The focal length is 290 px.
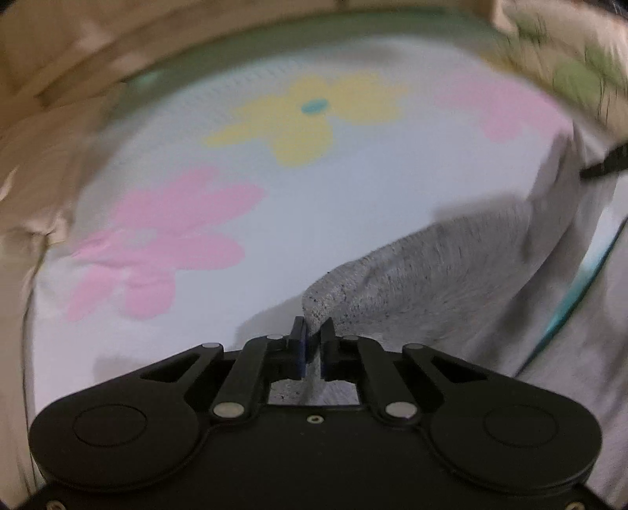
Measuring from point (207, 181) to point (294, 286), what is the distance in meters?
0.18

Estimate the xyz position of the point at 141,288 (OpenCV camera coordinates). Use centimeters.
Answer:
(-20.0, 3.2, 28.6)

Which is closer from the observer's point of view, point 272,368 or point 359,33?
point 272,368

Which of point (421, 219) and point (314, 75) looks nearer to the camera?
point (421, 219)

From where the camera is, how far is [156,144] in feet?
1.28

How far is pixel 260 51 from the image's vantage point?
0.52 m

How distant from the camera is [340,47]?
0.48 meters

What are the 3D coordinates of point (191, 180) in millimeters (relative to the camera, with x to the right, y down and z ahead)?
(-162, -102, 336)

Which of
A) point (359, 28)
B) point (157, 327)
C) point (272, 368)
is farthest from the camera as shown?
point (359, 28)

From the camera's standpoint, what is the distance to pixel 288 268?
11.02 inches

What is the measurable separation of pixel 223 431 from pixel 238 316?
0.22 metres

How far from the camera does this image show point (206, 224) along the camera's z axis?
0.31m

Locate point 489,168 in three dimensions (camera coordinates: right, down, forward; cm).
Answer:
(20.3, -11.0, 28.8)

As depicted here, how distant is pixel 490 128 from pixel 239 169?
345mm

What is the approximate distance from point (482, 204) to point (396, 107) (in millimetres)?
194

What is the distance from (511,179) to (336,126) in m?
0.23

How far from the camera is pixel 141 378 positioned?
0.07 m

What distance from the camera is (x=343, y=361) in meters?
0.10

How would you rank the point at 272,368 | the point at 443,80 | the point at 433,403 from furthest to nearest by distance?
the point at 443,80
the point at 272,368
the point at 433,403

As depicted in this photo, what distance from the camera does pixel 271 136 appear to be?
1.174 ft

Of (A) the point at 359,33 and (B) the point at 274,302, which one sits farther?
(A) the point at 359,33

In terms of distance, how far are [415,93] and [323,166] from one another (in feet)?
0.71

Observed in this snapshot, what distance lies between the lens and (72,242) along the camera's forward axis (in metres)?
0.32
